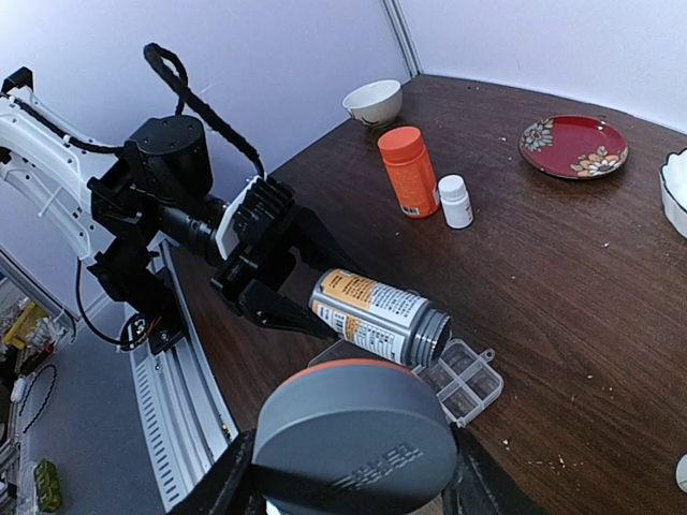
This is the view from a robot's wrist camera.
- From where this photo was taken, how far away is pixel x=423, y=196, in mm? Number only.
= 430
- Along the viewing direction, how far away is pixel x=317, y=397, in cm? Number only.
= 7.3
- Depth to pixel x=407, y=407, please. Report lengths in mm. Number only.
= 72
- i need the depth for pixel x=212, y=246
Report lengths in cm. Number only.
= 29.4
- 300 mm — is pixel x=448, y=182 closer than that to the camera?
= No.
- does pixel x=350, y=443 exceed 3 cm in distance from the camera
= Yes.
